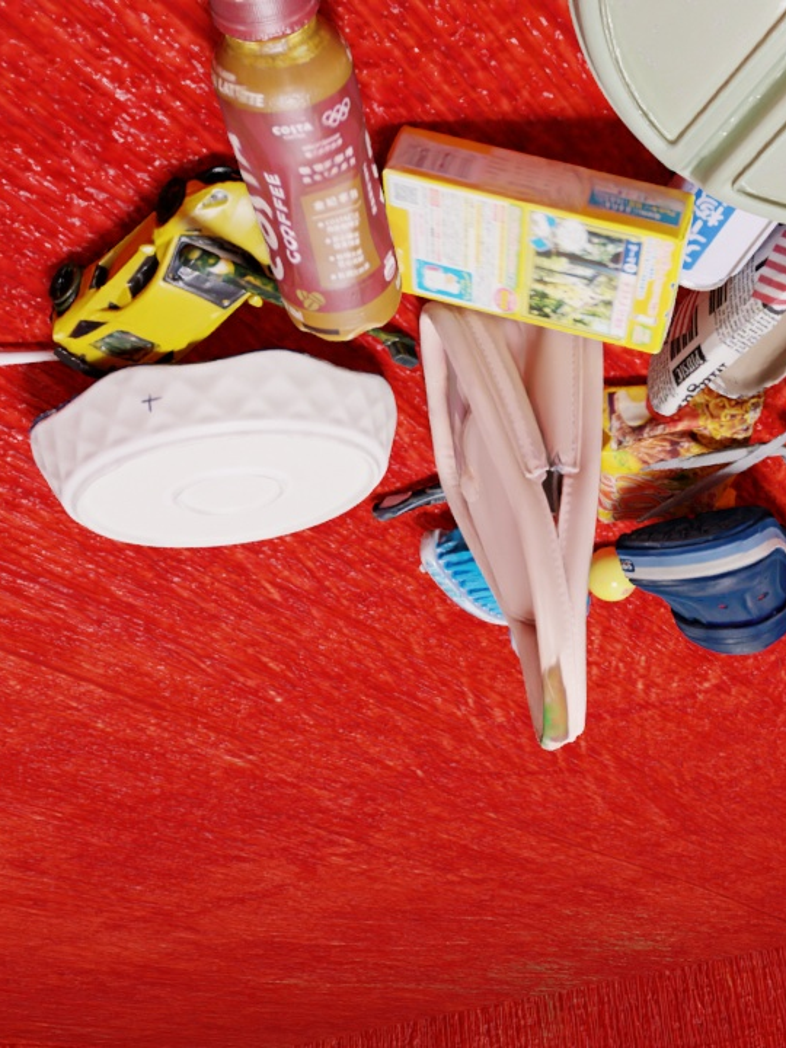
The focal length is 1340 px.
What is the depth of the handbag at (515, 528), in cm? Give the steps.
Edge pixels: (543, 327), (543, 746)
Physical span parallel to the image plane ≈ 22.5 cm
Span in the image = 746 − 327 = 419 px
Depth = focal length × physical span ÷ span in the image = 1340 × 22.5 ÷ 419 = 72.0 cm
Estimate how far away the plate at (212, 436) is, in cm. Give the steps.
Edge pixels: (34, 460), (397, 415)
Physical span parallel to the image plane ≈ 21.0 cm
Span in the image = √((397 − 34)² + (460 − 415)²) = 366 px
Depth = focal length × physical span ÷ span in the image = 1340 × 21.0 ÷ 366 = 76.9 cm
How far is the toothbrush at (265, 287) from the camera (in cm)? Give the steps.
Edge pixels: (181, 243), (417, 352)
Physical span parallel to the image plane ≈ 13.0 cm
Span in the image = √((417 − 181)² + (352 − 243)²) = 260 px
Depth = focal length × physical span ÷ span in the image = 1340 × 13.0 ÷ 260 = 67.0 cm
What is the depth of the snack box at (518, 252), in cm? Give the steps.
Edge pixels: (384, 199), (680, 268)
Physical span parallel to the image plane ≈ 14.3 cm
Span in the image = √((680 − 384)² + (268 − 199)²) = 304 px
Depth = focal length × physical span ÷ span in the image = 1340 × 14.3 ÷ 304 = 63.0 cm
